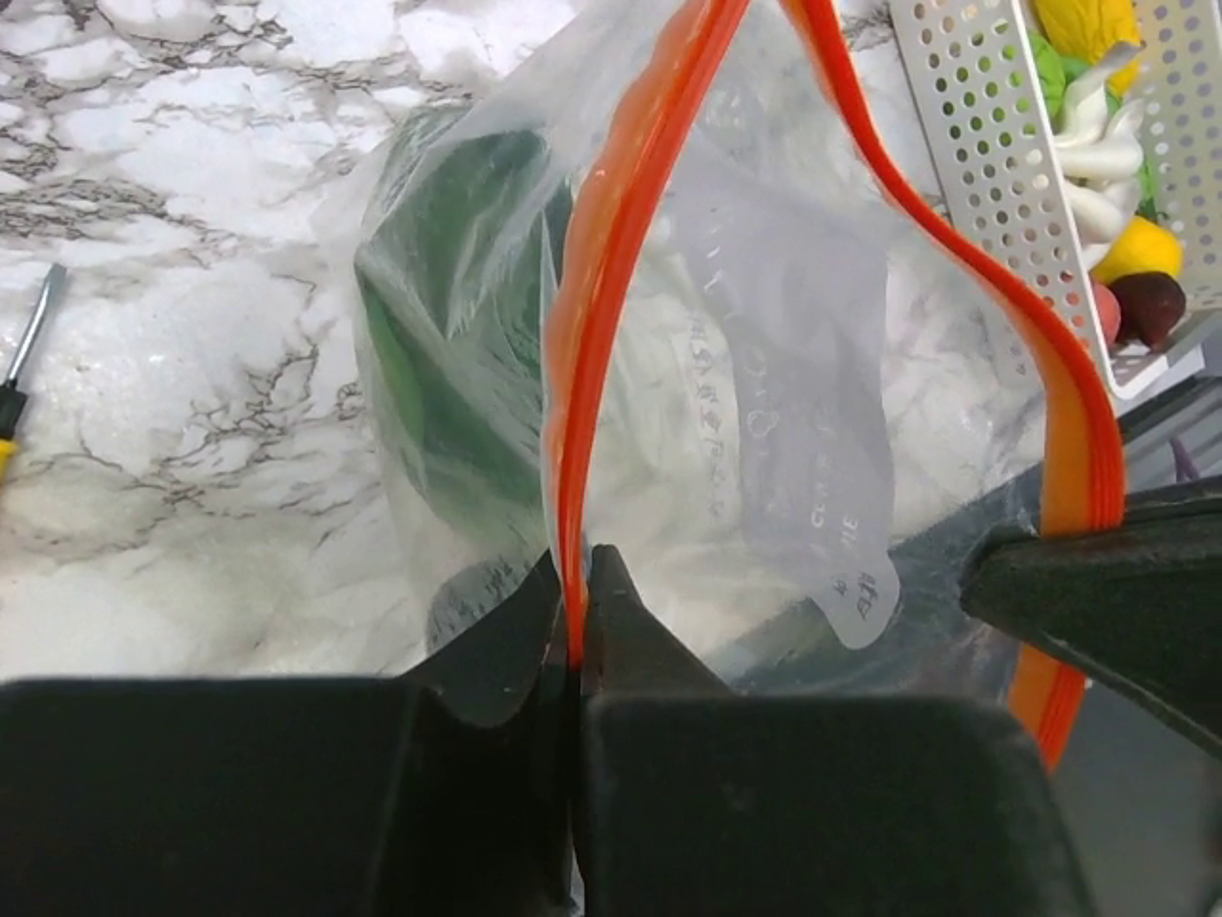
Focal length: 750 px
[request] What's the minimum gripper opening that fits around the food near 1152,300?
[reply] 1.6 inches
[request] If I drew a straight line from the food near 1152,300 to the white slotted tray near 969,65, how long would it be?
[reply] 7.7 inches
[request] Range to the white slotted tray?
[reply] 17.4 inches
